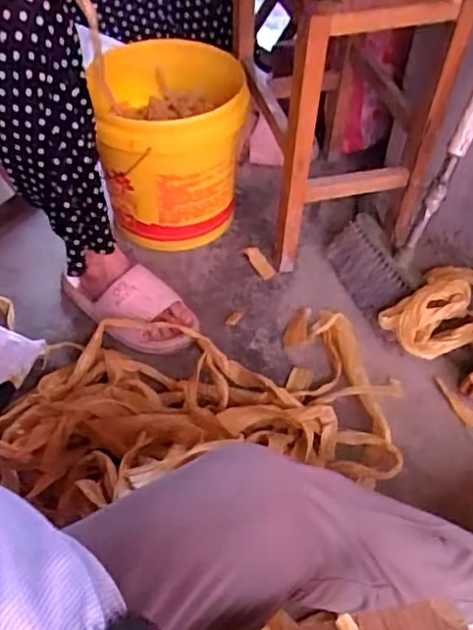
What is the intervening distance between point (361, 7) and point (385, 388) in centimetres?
46.5

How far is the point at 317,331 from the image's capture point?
0.925 m

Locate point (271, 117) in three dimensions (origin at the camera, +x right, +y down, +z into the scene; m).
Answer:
(0.052, -0.298, 0.973)

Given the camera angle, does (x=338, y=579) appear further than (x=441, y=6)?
No

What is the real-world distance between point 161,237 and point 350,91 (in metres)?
0.473

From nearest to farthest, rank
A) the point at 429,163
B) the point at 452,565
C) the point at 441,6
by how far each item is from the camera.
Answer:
the point at 452,565
the point at 441,6
the point at 429,163

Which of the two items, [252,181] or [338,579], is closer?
[338,579]

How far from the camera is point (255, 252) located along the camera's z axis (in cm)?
105.2

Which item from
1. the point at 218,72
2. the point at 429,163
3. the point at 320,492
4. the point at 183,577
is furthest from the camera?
the point at 218,72

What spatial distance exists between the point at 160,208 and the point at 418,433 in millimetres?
528

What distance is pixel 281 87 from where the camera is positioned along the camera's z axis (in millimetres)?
1128

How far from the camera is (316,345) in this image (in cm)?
92.3

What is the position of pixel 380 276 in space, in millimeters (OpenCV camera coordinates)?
(220, -56, 958)

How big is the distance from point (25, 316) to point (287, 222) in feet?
1.452

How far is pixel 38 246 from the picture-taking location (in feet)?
3.389

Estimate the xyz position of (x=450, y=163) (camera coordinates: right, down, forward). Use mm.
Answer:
(284, -198, 851)

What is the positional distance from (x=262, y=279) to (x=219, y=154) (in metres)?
0.204

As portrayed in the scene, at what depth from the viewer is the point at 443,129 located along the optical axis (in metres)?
0.899

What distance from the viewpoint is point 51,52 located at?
2.177ft

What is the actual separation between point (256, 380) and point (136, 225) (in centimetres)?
36.3

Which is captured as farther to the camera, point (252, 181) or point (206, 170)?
point (252, 181)

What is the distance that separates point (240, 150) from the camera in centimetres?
117.8

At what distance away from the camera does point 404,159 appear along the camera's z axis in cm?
97.0
